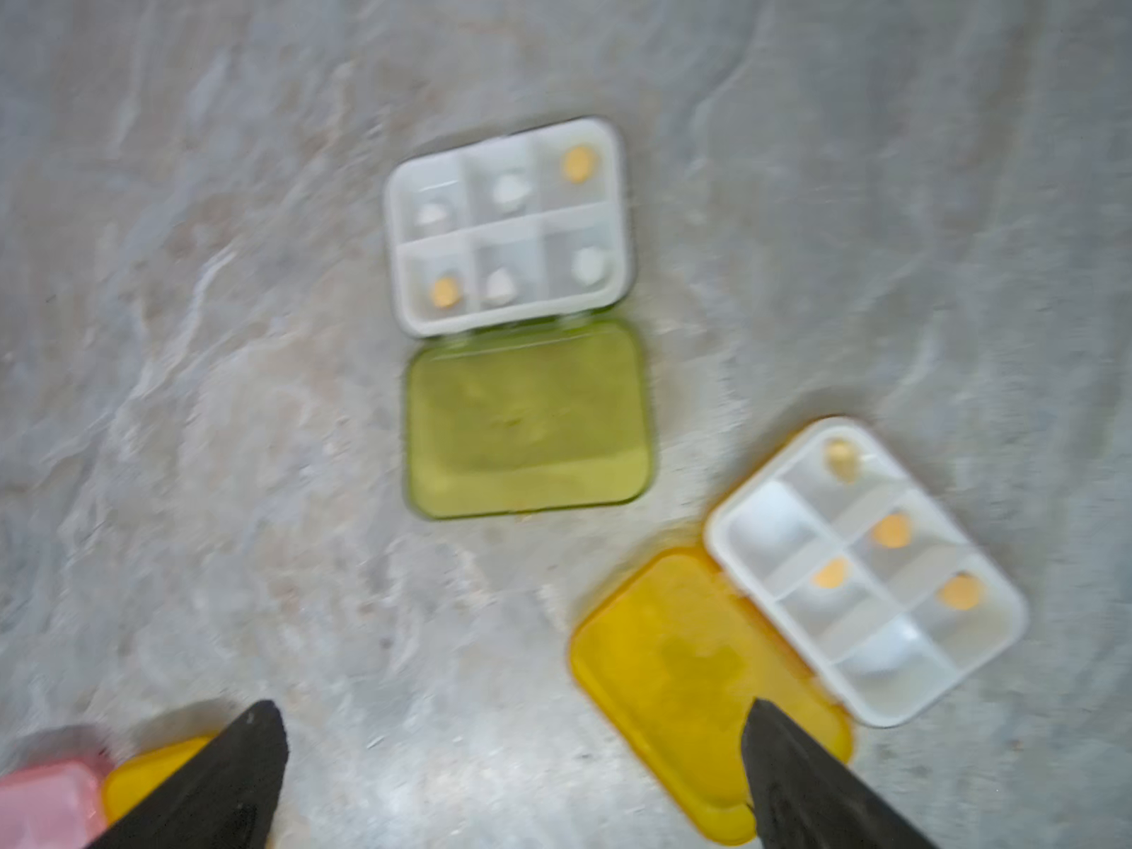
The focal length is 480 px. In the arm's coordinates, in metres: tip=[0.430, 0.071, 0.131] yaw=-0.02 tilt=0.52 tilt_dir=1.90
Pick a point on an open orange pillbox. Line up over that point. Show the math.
Open orange pillbox: at (861, 565)
Going straight down, the gripper lands at: (559, 577)
Gap right in the picture ≈ 0.117 m
Gap up in the picture ≈ 0.011 m
Picture right, in the arm's axes = (cos(yaw), sin(yaw)) = (cos(-0.02), sin(-0.02)) = (1.000, -0.020)
Picture up, in the arm's axes = (-sin(yaw), cos(yaw)) = (0.020, 1.000)
Move = gap right × picture right + gap up × picture up = 0.117 × (1.000, -0.020) + 0.011 × (0.020, 1.000) = (0.117, 0.009) m
New position = tip + move = (0.430, 0.071) + (0.117, 0.009) = (0.547, 0.080) m
Distance to move = √(0.117² + 0.009²) = 0.117 m
Already lined up (within 0.02 m)? 0.117 ≥ 0.02, so no
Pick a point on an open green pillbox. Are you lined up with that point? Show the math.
Open green pillbox: at (507, 229)
Going straight down, the gripper lands at: (559, 577)
Gap right in the picture ≈ -0.020 m
Gap up in the picture ≈ 0.137 m
Picture right, in the arm's axes = (cos(yaw), sin(yaw)) = (cos(-0.02), sin(-0.02)) = (1.000, -0.020)
Picture up, in the arm's axes = (-sin(yaw), cos(yaw)) = (0.020, 1.000)
Move = gap right × picture right + gap up × picture up = -0.020 × (1.000, -0.020) + 0.137 × (0.020, 1.000) = (-0.017, 0.137) m
New position = tip + move = (0.430, 0.071) + (-0.017, 0.137) = (0.413, 0.208) m
Distance to move = √((-0.017)² + 0.137²) = 0.138 m
Lined up (within 0.02 m)? 0.138 ≥ 0.02, so no
